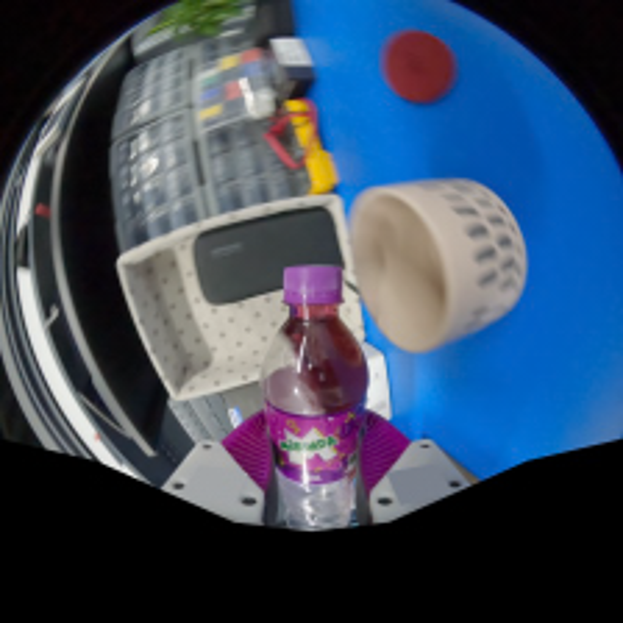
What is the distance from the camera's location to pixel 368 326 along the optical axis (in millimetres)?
389

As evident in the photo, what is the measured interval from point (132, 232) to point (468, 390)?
54.1 cm

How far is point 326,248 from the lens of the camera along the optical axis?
35.2cm

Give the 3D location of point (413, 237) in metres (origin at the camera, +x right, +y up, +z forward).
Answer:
(0.075, 0.054, 0.165)

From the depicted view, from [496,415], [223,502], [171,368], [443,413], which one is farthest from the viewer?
[171,368]

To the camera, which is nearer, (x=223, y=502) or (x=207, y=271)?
(x=223, y=502)

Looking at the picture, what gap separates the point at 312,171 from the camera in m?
0.298

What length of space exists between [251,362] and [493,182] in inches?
15.96

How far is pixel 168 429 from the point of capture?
614 mm

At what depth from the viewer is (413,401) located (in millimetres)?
312

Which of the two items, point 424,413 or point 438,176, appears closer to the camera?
point 438,176

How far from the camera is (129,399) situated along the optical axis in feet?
1.022

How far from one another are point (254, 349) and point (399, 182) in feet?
1.170

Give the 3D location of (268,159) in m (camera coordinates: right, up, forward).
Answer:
(-0.078, 0.268, 0.369)

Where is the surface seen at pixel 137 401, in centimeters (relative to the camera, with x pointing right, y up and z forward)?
(-32.7, -17.1, 34.1)

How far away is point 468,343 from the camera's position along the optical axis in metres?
0.186

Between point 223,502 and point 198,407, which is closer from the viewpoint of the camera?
point 223,502

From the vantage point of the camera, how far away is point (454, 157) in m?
0.132

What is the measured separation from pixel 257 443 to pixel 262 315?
0.330 metres

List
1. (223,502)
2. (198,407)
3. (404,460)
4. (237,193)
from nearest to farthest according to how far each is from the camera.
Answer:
(223,502), (404,460), (237,193), (198,407)

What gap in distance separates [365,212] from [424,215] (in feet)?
0.188

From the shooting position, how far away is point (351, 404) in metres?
0.103

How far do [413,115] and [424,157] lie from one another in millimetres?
43
